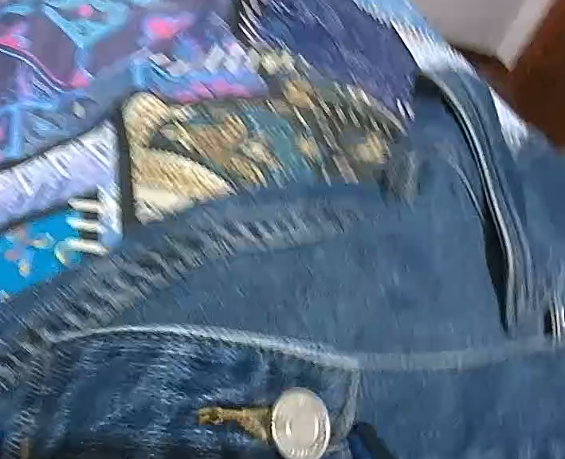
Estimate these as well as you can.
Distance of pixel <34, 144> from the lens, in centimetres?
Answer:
20.0cm
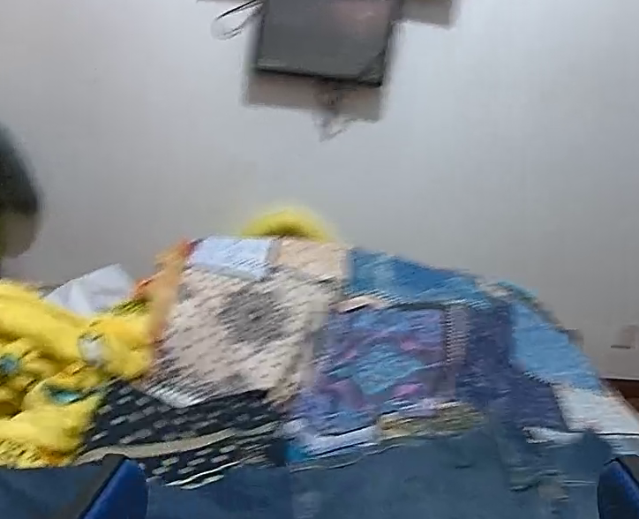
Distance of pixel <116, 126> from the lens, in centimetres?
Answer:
158.8cm
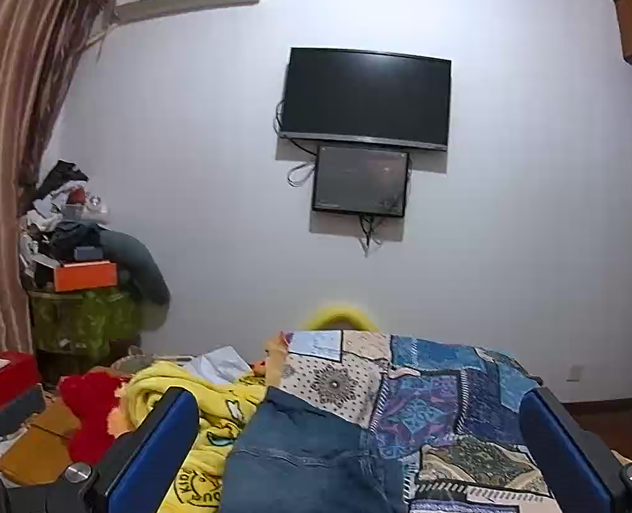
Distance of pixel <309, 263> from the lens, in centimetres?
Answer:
172.5cm
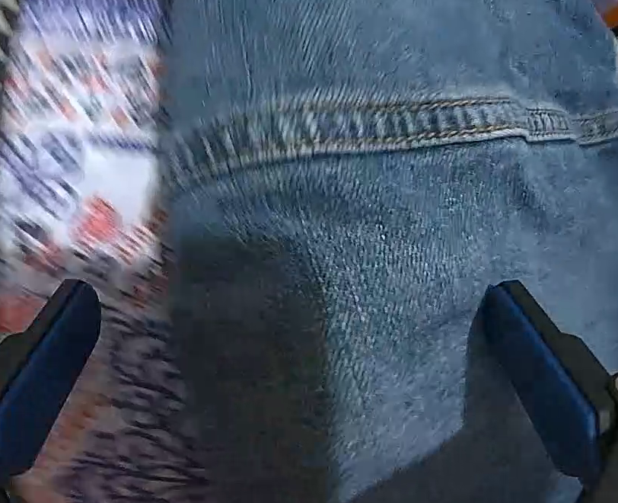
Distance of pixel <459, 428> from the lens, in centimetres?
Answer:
10.4cm
